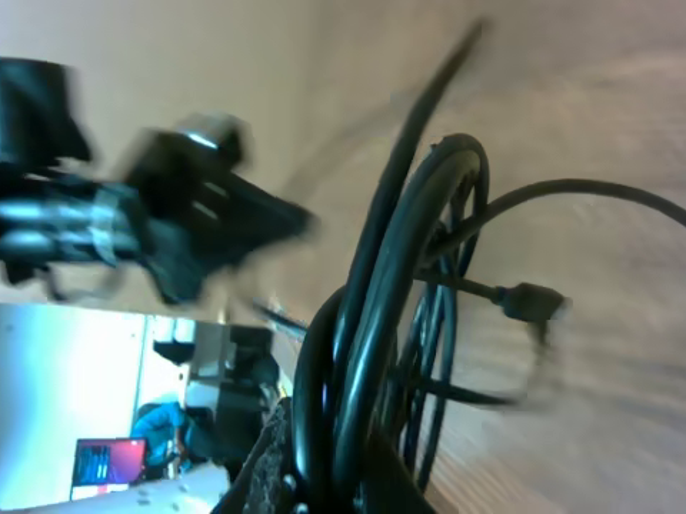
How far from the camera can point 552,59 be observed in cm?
34.2

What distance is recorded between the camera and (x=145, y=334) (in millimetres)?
3779

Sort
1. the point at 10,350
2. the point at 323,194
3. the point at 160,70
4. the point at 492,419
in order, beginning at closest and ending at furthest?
the point at 492,419, the point at 323,194, the point at 160,70, the point at 10,350

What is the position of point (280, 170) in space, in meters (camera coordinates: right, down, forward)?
(-0.129, -0.179, 0.960)

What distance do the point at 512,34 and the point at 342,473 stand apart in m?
0.41

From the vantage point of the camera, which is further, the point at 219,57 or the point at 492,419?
the point at 219,57

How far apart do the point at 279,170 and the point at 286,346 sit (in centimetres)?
35.8

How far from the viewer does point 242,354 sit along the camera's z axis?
12.209 ft

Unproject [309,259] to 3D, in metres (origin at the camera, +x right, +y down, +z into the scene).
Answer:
(-0.059, 0.004, 0.815)

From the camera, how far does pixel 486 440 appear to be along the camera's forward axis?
0.36 metres

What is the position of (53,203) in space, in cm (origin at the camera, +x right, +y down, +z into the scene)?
(-17.4, -3.2, 27.6)

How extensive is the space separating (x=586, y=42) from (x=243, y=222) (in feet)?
0.86

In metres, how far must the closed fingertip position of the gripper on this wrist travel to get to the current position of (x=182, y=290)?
0.22

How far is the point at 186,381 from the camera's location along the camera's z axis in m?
3.67

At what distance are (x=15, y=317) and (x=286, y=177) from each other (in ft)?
11.72

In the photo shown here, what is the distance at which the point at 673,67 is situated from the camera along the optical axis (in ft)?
0.84

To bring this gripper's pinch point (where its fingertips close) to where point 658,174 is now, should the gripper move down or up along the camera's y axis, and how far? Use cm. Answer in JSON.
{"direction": "up", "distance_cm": 8.0}

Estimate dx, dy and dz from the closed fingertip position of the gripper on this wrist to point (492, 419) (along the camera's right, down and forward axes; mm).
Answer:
(115, 90, 260)

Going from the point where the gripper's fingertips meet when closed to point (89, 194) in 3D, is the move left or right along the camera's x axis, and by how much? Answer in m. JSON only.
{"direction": "left", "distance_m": 0.152}

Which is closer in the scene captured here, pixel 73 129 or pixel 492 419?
pixel 73 129

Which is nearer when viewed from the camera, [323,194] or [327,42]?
[323,194]

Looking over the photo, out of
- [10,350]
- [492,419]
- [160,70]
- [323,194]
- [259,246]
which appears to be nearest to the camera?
[259,246]

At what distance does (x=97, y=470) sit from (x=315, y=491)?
303.0 cm

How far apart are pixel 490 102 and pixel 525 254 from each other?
14.7cm

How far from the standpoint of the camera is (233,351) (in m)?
3.71

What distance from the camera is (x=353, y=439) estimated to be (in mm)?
69

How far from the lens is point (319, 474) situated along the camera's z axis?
0.215 ft
